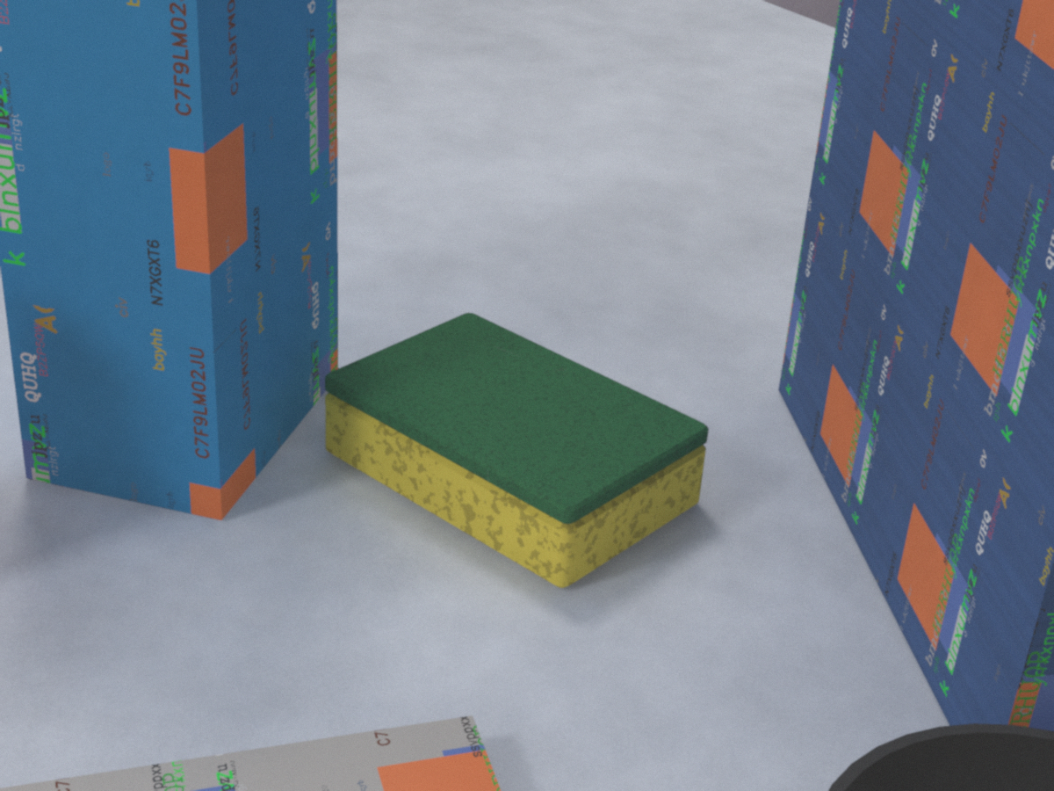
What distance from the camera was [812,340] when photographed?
0.516 meters

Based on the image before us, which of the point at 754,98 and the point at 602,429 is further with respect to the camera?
the point at 754,98

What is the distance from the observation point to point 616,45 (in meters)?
0.891

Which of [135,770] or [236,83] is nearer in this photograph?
[135,770]

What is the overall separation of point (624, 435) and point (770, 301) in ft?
0.560

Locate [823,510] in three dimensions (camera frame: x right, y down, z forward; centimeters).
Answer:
(9.3, 3.6, 49.2)

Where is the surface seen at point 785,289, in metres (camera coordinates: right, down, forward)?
(0.103, -0.042, 0.628)

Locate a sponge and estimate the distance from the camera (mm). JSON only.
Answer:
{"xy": [516, 445], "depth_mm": 460}

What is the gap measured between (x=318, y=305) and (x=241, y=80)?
0.106 metres

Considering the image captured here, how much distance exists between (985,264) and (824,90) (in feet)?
1.580

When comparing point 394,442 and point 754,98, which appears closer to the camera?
point 394,442

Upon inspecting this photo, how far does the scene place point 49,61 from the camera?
0.409 metres

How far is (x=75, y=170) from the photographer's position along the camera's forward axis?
16.64 inches

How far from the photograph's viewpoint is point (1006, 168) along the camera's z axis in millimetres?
370

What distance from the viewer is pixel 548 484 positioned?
0.443 meters

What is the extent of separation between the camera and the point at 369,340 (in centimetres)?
57.1

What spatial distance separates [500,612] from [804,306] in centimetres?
16.0

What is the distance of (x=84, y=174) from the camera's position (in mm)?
422
